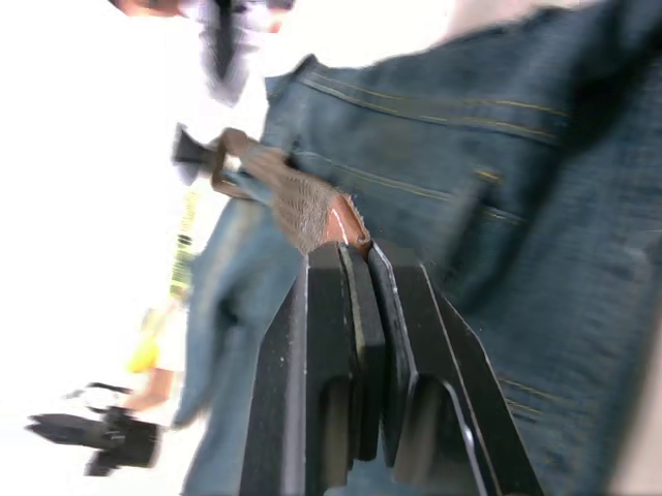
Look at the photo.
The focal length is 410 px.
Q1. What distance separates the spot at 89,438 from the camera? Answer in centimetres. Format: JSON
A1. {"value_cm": 43}

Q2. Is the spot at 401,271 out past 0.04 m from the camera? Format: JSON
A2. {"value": true}

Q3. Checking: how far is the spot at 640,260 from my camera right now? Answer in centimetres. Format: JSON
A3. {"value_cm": 10}

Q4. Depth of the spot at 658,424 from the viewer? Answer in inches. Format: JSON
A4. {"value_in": 4}

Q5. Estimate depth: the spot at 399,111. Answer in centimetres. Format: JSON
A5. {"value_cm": 22}

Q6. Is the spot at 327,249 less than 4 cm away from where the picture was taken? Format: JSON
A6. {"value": false}

